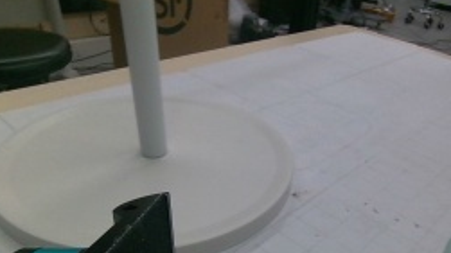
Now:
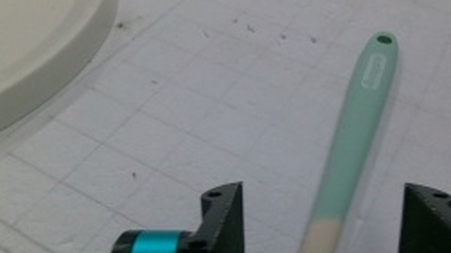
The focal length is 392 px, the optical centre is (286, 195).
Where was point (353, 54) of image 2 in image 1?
[443, 239]
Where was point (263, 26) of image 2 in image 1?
[383, 210]
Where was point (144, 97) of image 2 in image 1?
[311, 244]
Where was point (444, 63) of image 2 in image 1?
out of view
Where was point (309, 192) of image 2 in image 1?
out of view
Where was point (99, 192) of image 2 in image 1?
out of view
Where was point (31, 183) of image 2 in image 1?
out of view
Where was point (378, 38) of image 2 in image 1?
out of view
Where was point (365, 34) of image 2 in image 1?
out of view
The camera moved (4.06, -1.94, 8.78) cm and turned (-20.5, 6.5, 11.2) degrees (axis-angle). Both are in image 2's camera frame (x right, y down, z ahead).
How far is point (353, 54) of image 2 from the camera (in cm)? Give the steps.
Match in image 1: (443, 239)
Lens distortion: small
Without the rotation = (443, 239) rotated by (20.5, -6.5, -11.2) degrees = (390, 71)
Disparity in x = 390 − 353 = 37 px
Pixels from centre = 390 − 286 = 104 px
Depth = (focal length × move right − pixels from centre × move ahead) / disparity = (392 × 4.06 − 104 × 8.78) / 37 = (1591.52 − 913.12) / 37 = 678.4 / 37 = 18.3 cm
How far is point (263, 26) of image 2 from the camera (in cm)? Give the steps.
Match in image 1: (383, 210)
Lens distortion: small
Without the rotation = (383, 210) rotated by (20.5, -6.5, -11.2) degrees = (328, 51)
Disparity in x = 328 − 263 = 65 px
Pixels from centre = 328 − 286 = 42 px
Depth = (focal length × move right − pixels from centre × move ahead) / disparity = (392 × 4.06 − 42 × 8.78) / 65 = (1591.52 − 368.76) / 65 = 1222.76 / 65 = 18.8 cm
